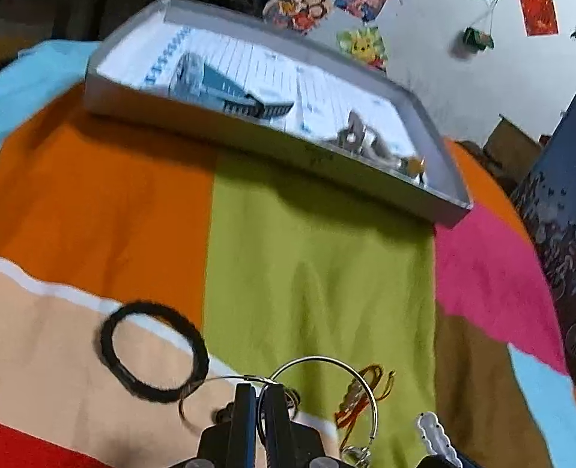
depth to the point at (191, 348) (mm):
182
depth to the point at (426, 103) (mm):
2189
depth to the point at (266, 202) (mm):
271
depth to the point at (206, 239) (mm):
231
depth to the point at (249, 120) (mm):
245
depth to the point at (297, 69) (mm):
418
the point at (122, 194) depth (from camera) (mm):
220
